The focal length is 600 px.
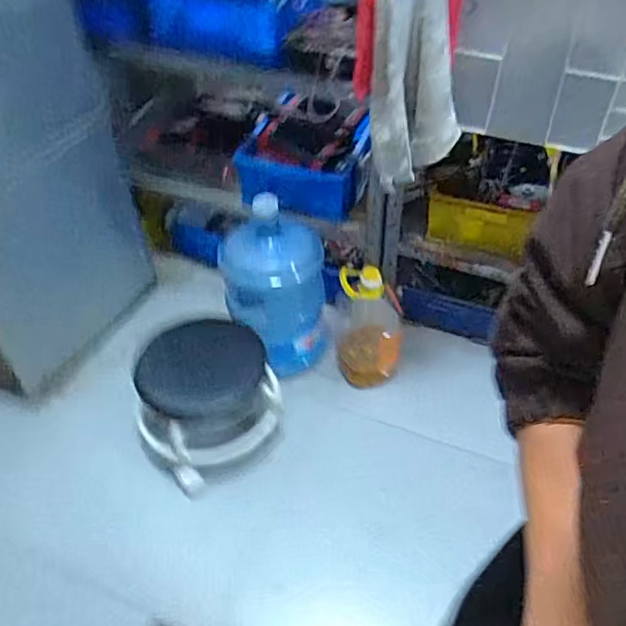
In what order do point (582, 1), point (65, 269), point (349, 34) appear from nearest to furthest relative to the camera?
point (582, 1) < point (349, 34) < point (65, 269)

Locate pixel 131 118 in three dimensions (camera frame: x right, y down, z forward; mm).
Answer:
(-447, -483, 1545)

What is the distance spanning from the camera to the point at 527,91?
109.0cm

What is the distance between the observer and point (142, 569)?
48.70 inches

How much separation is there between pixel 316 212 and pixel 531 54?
2.084 feet

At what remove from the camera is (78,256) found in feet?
5.50

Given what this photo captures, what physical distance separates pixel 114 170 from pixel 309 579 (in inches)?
44.31

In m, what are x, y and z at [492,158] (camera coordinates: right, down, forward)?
(0.449, -0.385, 1.463)

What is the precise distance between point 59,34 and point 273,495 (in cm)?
108.0

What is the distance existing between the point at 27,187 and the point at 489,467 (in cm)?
130.6

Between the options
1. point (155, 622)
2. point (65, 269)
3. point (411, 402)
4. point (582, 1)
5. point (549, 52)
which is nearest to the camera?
point (582, 1)

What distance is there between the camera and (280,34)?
1258mm

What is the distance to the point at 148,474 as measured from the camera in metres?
1.39

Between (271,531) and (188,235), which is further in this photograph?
(188,235)

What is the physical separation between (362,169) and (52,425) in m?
0.97

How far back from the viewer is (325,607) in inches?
46.43

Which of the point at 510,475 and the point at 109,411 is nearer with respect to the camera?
the point at 510,475

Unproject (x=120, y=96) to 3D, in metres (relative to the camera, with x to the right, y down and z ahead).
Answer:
(-0.454, -0.515, 1.489)

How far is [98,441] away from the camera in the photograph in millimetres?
1446

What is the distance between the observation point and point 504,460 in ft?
4.39

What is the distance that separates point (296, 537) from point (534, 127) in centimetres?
98.1

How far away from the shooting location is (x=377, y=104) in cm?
101.5
